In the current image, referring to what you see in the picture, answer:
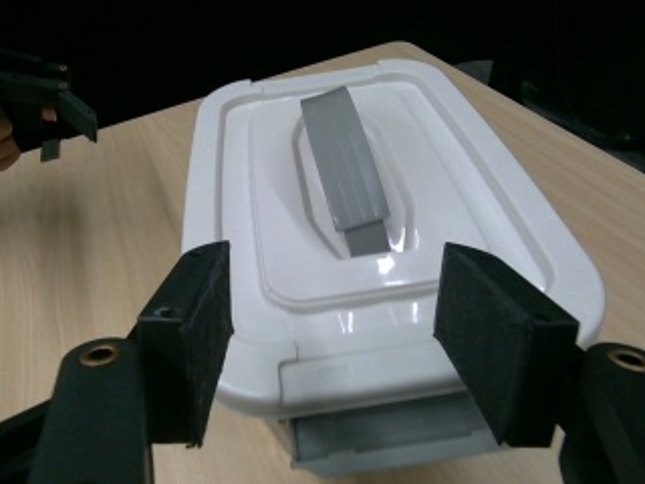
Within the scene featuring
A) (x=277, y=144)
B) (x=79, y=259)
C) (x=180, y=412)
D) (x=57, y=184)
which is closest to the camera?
(x=180, y=412)

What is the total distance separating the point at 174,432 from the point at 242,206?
0.158 meters

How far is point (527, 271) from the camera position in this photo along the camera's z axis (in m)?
0.185

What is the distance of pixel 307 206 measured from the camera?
21.4cm

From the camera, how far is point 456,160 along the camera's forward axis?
242 millimetres

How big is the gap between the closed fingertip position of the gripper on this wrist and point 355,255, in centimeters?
7.9

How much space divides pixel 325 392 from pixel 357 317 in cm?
3.4

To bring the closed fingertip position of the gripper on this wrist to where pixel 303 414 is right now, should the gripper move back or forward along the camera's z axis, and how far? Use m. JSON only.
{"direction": "forward", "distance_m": 0.040}

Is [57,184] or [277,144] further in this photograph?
[57,184]

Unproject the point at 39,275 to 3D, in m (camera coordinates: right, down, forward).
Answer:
(-0.253, 0.030, 0.371)

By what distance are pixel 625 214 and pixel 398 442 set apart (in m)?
0.338

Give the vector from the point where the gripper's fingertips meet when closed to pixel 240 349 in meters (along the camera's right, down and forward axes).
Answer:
(-0.031, 0.031, 0.046)

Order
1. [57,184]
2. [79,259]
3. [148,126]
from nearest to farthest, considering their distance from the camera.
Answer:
[79,259] → [57,184] → [148,126]

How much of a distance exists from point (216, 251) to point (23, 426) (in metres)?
0.048

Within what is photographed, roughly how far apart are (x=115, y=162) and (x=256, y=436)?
36.2cm

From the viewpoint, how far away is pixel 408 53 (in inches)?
25.08

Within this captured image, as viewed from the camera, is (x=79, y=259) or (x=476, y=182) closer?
(x=476, y=182)

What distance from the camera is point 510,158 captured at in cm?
23.0

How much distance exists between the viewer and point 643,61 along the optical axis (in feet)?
4.548

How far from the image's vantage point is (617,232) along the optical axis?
374 millimetres

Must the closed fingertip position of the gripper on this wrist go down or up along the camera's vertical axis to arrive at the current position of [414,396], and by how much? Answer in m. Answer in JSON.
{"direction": "down", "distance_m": 0.046}

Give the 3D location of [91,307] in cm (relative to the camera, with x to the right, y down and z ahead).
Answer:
(-18.9, 5.4, 34.4)

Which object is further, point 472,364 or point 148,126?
point 148,126

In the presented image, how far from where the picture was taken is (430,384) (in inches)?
6.07

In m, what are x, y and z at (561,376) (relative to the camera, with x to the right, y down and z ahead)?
(0.038, 0.022, 0.073)

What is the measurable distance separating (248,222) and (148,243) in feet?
0.722

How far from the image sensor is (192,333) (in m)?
0.069
